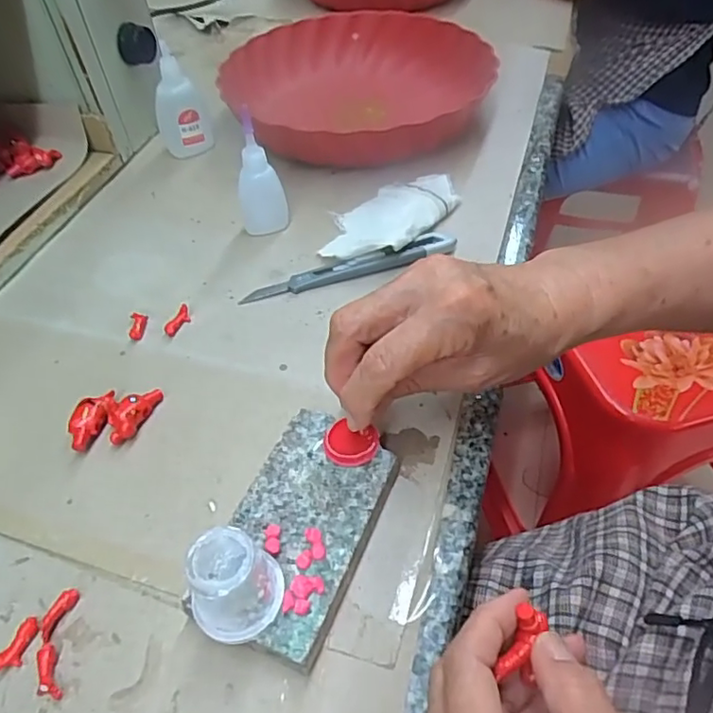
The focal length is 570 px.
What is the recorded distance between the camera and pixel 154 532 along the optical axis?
285 mm

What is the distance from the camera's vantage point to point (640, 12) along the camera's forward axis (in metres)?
0.771

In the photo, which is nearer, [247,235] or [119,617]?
[119,617]

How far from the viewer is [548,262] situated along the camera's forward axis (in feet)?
0.970

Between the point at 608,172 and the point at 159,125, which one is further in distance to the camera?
the point at 608,172

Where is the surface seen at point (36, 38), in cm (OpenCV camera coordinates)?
(-24.8, -24.6, 44.5)

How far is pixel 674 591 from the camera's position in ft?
1.056

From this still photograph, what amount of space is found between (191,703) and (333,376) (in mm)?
150

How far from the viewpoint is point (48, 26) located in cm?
43.3

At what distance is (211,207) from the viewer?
0.471m

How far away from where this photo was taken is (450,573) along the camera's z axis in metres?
0.266

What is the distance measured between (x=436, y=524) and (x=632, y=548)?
0.144m

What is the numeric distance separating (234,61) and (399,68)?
177mm

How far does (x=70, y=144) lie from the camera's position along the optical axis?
0.495m

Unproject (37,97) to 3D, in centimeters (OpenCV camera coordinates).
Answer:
(-26.8, -21.7, 48.2)

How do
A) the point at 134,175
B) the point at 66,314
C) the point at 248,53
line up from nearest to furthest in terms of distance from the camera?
the point at 66,314 → the point at 134,175 → the point at 248,53

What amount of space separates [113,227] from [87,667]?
0.319 m

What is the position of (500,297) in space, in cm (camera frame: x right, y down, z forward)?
(6.4, -2.6, 25.4)

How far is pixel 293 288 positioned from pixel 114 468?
162mm

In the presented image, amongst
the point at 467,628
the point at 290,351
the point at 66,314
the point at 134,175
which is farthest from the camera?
the point at 134,175

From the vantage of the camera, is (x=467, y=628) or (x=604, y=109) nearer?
(x=467, y=628)

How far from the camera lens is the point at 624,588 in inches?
12.98

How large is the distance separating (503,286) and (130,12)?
1.381ft
